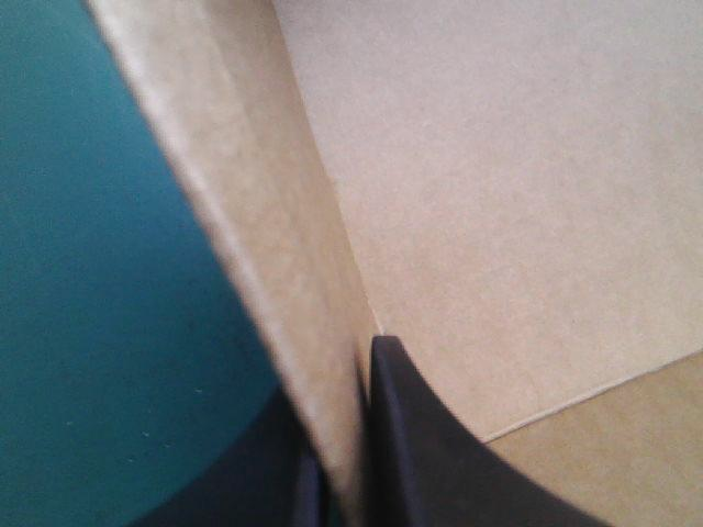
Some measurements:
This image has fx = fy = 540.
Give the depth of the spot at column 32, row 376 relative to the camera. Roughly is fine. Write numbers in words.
twenty-three centimetres

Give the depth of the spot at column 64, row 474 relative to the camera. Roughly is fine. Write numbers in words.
twenty-four centimetres

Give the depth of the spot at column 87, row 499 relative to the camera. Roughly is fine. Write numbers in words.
twenty-four centimetres

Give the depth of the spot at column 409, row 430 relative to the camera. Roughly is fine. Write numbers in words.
eight centimetres

